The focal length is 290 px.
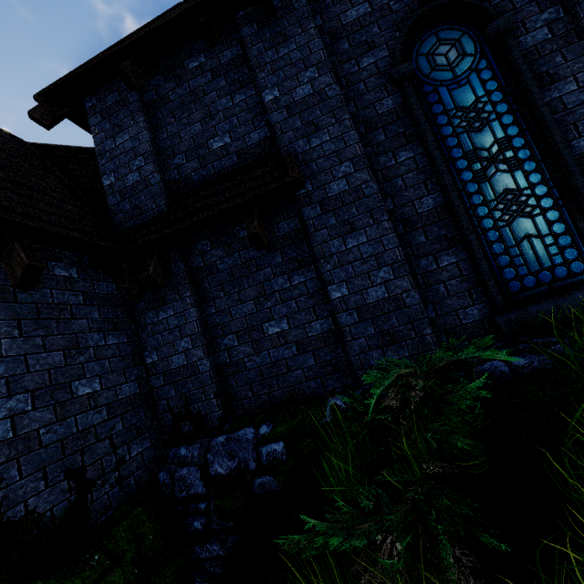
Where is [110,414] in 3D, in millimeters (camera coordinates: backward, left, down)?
(-3676, 2280, 1545)

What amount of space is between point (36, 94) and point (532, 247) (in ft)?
24.6

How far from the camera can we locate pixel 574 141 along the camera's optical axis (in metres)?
3.48

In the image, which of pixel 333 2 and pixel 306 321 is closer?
pixel 306 321

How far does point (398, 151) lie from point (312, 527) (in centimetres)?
442

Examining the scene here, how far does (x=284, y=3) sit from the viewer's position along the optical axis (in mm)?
4230

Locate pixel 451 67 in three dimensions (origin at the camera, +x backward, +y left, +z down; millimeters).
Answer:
(-3881, -2116, -2977)

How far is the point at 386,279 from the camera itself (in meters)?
3.63

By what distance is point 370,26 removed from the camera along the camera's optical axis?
414 cm

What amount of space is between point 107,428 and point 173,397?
0.84 m

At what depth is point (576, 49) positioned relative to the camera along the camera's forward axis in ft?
11.6

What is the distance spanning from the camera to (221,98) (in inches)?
181

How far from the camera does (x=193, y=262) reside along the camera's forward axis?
4473 mm

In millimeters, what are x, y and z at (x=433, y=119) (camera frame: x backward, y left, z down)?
(-3879, -1885, -2285)

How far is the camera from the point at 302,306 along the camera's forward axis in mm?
4051

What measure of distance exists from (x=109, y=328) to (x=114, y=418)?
47.5 inches

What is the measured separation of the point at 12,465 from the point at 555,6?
7768 mm

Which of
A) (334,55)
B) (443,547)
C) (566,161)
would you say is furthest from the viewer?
(334,55)

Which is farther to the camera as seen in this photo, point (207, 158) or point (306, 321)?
point (207, 158)

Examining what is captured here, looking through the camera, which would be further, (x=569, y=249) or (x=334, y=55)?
(x=334, y=55)

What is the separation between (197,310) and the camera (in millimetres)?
4270

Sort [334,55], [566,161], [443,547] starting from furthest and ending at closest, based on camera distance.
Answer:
1. [334,55]
2. [566,161]
3. [443,547]

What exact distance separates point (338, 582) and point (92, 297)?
4.14 metres
